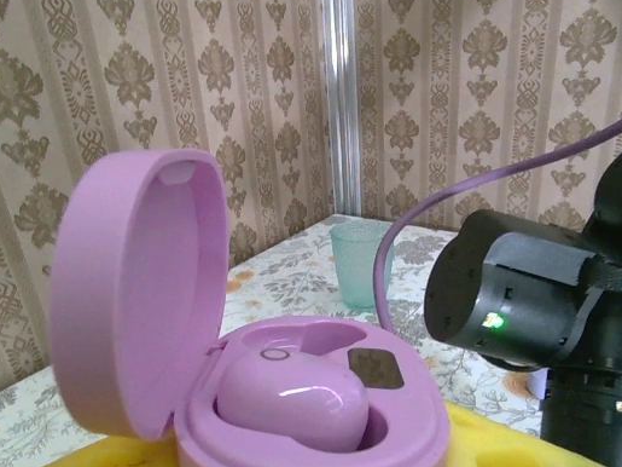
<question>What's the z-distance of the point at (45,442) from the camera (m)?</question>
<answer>Roughly 0.407 metres.</answer>
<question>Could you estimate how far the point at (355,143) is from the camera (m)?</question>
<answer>0.927 metres or so.</answer>
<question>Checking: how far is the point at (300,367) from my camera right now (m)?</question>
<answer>It's roughly 0.065 metres from the lens.</answer>
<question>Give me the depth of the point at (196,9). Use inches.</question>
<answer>Around 25.1 inches.</answer>
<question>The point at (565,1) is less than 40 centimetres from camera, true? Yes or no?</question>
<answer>no</answer>
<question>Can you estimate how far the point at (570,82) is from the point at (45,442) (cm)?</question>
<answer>Somewhere around 78.7 centimetres.</answer>
